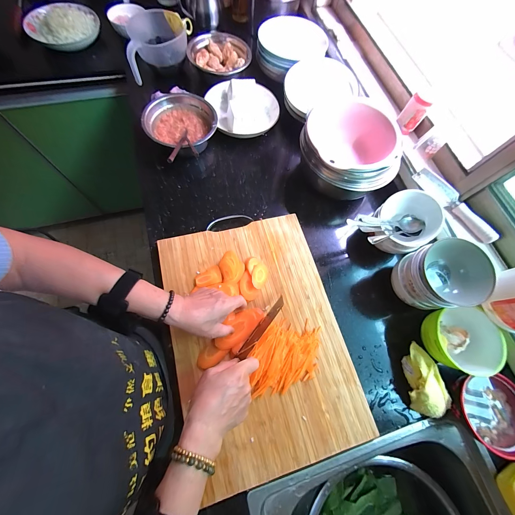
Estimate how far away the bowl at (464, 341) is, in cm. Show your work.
Endpoints: (422, 341), (506, 341)
Real span ≈ 15.7 cm
Apparent span = 506 - 422 = 84 px
Focal length ≈ 230 px
Distance = focal length * real span / apparent span = 230 * 15.7 / 84 = 43.0 cm
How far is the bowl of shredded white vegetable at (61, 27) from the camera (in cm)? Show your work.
Endpoints: (22, 27), (100, 27)
Real span ≈ 22.6 cm
Apparent span = 100 - 22 = 78 px
Distance = focal length * real span / apparent span = 230 * 22.6 / 78 = 66.6 cm
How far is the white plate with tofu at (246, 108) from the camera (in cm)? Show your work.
Endpoints: (205, 99), (277, 100)
Real span ≈ 19.3 cm
Apparent span = sqrt((277 - 205)^2 + (100 - 99)^2) = 72 px
Distance = focal length * real span / apparent span = 230 * 19.3 / 72 = 61.7 cm
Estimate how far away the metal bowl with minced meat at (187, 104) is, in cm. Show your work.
Endpoints: (141, 121), (217, 121)
Real span ≈ 18.8 cm
Apparent span = 217 - 141 = 76 px
Distance = focal length * real span / apparent span = 230 * 18.8 / 76 = 56.9 cm
